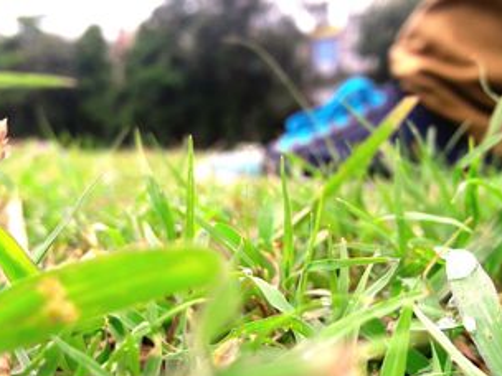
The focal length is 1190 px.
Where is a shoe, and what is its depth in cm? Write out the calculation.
Location: (355, 126)
Edges: (269, 144), (454, 122)
Span in pixels = sqrt((454 - 269)**2 + (144 - 122)**2) = 186 px
Physical span ~ 23.0 cm
Depth = focal length * physical span / span in pixels = 1190 * 23.0 / 186 = 147.2 cm
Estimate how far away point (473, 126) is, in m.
1.44
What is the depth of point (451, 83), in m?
1.46
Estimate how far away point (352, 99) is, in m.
1.54
